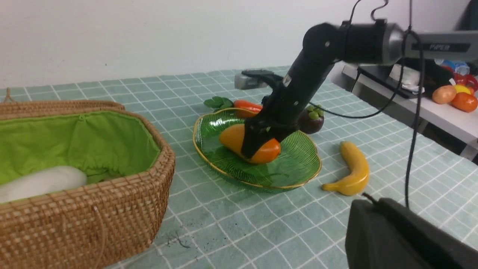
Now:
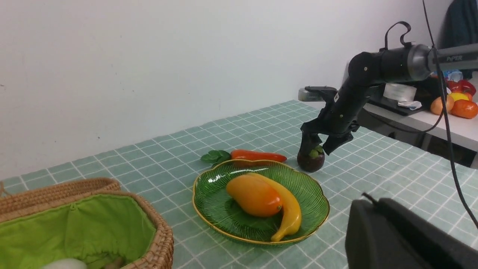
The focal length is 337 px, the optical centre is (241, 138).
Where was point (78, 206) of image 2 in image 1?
[86, 118]
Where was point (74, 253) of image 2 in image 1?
[75, 163]
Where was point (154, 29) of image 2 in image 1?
out of view
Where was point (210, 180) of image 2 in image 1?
[211, 122]
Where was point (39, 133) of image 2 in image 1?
[48, 48]
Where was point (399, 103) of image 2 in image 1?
[403, 85]
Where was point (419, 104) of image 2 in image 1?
[422, 90]
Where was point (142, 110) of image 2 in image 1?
[152, 45]
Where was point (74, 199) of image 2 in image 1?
[83, 111]
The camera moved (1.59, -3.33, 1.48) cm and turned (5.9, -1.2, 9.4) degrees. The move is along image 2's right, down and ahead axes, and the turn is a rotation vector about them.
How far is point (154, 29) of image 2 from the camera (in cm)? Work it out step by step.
Match in image 1: out of view, so can't triangulate
Estimated depth ≈ 70.4 cm
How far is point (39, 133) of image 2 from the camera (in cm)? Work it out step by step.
Match in image 1: (48, 48)
Lens distortion: small
Without the rotation = (48, 48) rotated by (-5.9, 1.2, -9.4) degrees = (51, 116)
Disparity in y = 116 - 133 = -17 px
Pixels from centre = 116 - 138 = -22 px
Depth = (focal length · move down - pixels from centre · move ahead) / disparity = (337 · (-3.33) - (-22) · 1.48) / (-17) = (-1122.21 - (-32.56)) / (-17) = -1089.65 / (-17) = 64.1 cm
